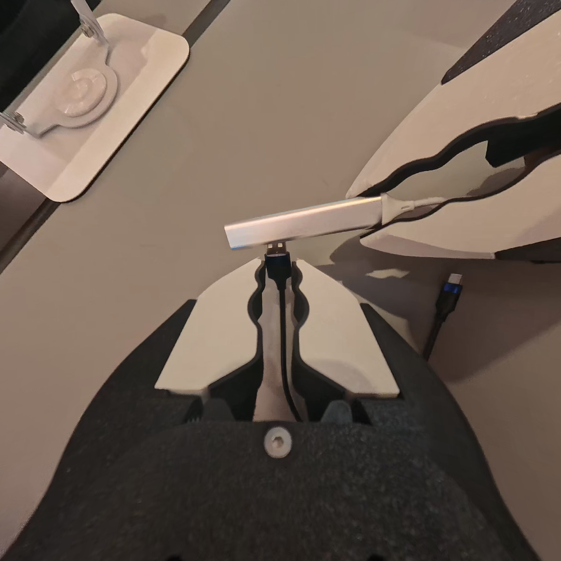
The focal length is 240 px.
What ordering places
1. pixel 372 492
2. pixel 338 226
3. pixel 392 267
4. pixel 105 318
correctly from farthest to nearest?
1. pixel 105 318
2. pixel 392 267
3. pixel 338 226
4. pixel 372 492

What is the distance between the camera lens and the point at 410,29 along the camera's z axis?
0.706ft

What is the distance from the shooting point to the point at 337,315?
88 mm

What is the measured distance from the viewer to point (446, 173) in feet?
0.594

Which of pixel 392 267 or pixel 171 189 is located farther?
pixel 171 189

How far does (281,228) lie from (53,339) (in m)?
0.234

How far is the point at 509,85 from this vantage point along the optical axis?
0.079 metres

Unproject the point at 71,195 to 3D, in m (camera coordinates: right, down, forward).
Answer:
(-0.213, -0.087, 0.239)

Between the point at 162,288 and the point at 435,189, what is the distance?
0.767ft

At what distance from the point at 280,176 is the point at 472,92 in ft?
0.465

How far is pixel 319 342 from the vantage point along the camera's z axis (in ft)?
0.254

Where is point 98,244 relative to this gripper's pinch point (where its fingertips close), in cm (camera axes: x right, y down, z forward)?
(-17.3, -2.4, 8.1)

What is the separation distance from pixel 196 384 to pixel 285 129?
0.227 m

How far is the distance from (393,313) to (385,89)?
195 millimetres

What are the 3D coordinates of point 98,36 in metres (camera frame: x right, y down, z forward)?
(-0.206, -0.277, 0.267)

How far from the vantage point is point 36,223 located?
244 mm

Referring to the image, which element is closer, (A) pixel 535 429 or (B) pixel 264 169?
(A) pixel 535 429

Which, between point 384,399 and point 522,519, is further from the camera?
point 522,519

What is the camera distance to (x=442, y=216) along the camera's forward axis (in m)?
0.097

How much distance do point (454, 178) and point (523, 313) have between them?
0.346ft

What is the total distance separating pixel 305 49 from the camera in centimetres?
23.2

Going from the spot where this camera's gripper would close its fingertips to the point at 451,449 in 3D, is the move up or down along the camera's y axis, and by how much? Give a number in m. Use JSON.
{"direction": "down", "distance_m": 0.048}

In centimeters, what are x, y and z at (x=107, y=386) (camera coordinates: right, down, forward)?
(-4.6, 2.8, 6.3)

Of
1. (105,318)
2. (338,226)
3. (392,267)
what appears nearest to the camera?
(338,226)

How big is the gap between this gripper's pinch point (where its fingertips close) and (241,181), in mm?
111

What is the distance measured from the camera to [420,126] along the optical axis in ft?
0.315

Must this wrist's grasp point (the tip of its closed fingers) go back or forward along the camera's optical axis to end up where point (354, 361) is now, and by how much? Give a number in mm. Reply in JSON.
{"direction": "back", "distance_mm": 72}
